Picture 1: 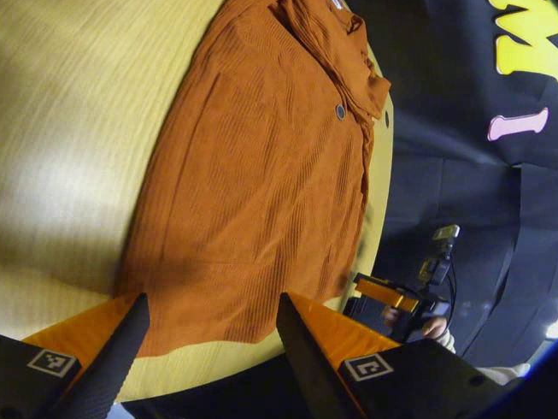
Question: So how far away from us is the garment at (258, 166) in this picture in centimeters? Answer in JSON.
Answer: {"result_cm": 22.2}

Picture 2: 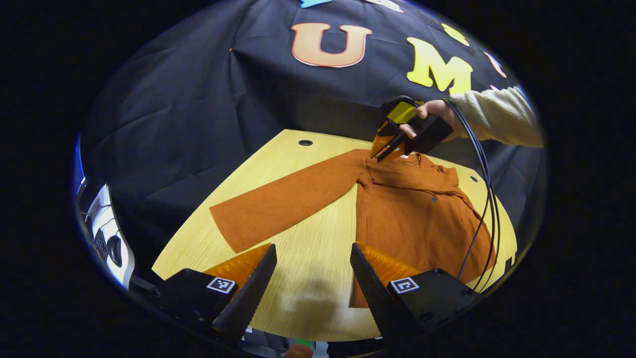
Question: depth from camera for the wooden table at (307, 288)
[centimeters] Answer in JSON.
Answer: {"result_cm": 17.3}

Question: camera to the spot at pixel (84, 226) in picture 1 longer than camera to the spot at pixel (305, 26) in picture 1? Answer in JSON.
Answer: {"result": false}

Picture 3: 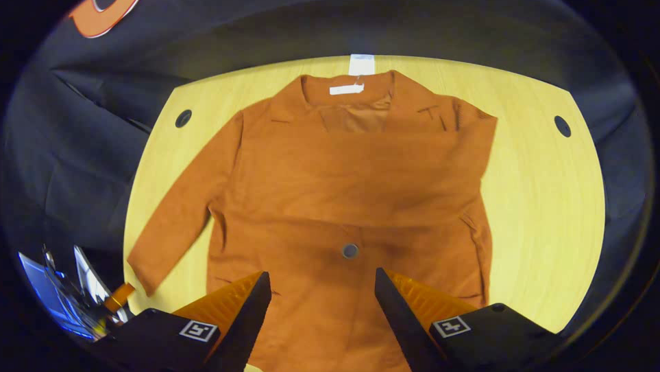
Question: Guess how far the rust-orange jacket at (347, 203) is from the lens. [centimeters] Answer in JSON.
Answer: {"result_cm": 28.0}

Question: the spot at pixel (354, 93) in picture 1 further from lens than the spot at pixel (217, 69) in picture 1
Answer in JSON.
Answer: {"result": true}

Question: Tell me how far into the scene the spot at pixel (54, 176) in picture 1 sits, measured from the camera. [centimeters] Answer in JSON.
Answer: {"result_cm": 10.5}

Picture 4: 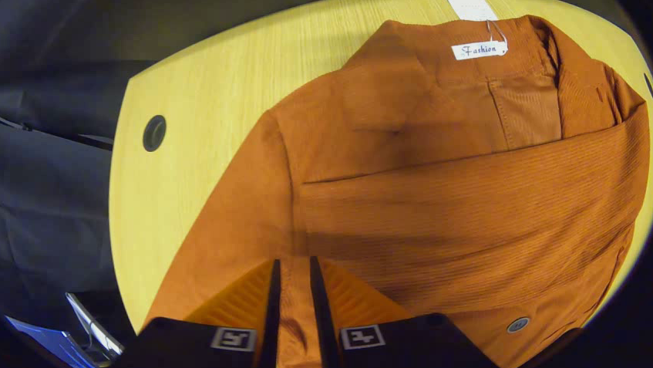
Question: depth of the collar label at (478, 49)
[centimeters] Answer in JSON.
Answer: {"result_cm": 16.0}

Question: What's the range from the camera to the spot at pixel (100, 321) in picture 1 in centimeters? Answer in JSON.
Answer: {"result_cm": 9.5}

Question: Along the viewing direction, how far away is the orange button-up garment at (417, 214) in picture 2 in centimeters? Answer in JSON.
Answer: {"result_cm": 29.7}

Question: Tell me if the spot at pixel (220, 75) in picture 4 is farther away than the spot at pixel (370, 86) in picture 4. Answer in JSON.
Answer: {"result": true}

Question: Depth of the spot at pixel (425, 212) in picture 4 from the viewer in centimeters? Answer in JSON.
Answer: {"result_cm": 16.5}

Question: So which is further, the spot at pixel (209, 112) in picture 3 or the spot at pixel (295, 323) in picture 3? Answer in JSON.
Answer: {"result": "spot at pixel (209, 112) in picture 3"}

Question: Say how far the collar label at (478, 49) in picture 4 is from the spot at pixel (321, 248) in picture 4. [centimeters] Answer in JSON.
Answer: {"result_cm": 23.5}

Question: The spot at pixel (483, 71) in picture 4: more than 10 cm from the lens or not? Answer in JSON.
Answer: {"result": true}

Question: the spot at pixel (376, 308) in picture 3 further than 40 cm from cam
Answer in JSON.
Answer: {"result": false}

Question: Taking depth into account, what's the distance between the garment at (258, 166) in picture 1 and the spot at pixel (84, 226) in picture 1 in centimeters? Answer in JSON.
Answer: {"result_cm": 14.4}

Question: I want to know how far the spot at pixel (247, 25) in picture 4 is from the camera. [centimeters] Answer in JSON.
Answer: {"result_cm": 24.4}

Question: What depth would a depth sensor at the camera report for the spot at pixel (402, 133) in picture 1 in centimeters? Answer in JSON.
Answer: {"result_cm": 96.5}

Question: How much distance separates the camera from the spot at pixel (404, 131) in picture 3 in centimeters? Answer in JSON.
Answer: {"result_cm": 30.3}

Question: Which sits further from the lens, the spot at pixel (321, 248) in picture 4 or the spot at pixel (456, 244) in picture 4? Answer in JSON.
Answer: {"result": "spot at pixel (321, 248) in picture 4"}

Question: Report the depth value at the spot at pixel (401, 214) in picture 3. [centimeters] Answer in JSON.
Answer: {"result_cm": 25.7}

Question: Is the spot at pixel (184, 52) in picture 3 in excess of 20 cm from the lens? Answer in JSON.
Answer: {"result": true}

